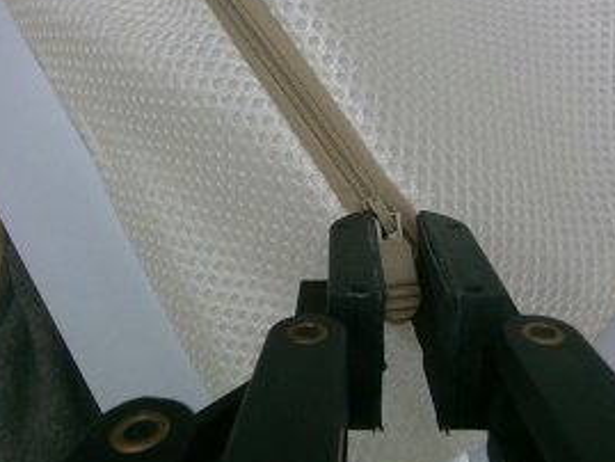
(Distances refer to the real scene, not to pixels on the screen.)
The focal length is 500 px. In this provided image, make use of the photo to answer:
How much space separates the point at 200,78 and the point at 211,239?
4.1cm

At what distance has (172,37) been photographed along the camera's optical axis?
139 millimetres

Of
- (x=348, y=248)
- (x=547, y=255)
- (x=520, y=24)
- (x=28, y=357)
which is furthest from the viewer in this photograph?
(x=28, y=357)

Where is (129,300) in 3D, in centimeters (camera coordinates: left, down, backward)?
(6.2, 2.4, -18.0)

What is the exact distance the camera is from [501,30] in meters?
0.158

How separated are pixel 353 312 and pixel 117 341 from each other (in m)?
0.128

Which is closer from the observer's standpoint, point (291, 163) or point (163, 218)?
point (291, 163)

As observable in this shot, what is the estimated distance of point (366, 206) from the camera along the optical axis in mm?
99

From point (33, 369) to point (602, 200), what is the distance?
216 mm

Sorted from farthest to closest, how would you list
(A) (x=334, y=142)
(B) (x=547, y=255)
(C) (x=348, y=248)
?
(B) (x=547, y=255) → (A) (x=334, y=142) → (C) (x=348, y=248)

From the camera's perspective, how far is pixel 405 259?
91mm

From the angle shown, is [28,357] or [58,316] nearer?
[58,316]

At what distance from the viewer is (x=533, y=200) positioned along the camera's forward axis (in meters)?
0.136

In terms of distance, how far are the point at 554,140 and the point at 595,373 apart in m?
0.108

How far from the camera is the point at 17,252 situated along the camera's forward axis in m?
0.206

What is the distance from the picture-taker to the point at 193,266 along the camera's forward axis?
0.139m

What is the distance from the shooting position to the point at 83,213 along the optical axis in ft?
0.630

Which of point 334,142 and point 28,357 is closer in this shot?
point 334,142

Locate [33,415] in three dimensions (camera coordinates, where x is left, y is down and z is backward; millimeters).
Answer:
(106, 71, -203)

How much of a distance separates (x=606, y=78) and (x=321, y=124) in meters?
0.108

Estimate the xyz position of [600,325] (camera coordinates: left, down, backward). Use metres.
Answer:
(-0.081, 0.026, -0.131)

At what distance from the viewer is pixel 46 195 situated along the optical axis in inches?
7.71

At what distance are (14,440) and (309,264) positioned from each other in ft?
0.528
